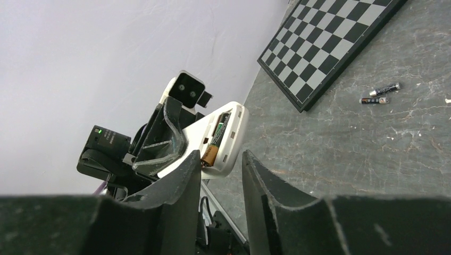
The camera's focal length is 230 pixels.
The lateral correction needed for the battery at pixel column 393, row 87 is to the right.
